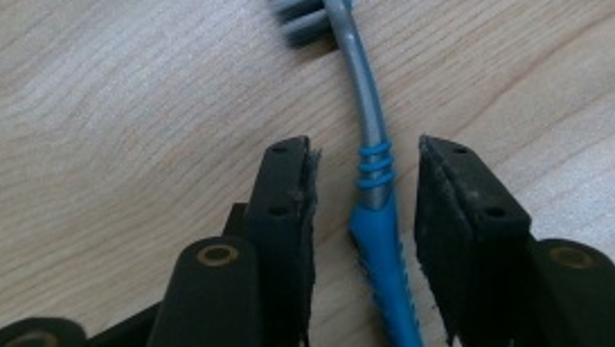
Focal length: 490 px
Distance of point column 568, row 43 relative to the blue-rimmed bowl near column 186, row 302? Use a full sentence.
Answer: No blue-rimmed bowl in view, so I can't say.
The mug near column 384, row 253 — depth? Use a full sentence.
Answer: I don't see the mug anywhere in the frame.
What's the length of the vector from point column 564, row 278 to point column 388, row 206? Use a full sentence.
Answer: Taking depth into account, point column 564, row 278 and point column 388, row 206 are 48 mm apart.
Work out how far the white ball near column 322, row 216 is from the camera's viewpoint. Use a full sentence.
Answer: I don't see any white ball in this image.
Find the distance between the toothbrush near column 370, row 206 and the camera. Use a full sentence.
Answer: The toothbrush near column 370, row 206 lies at roughly 109 mm from the camera.
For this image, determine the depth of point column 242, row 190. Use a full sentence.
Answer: In camera coordinates, point column 242, row 190 has a depth of 121 mm.
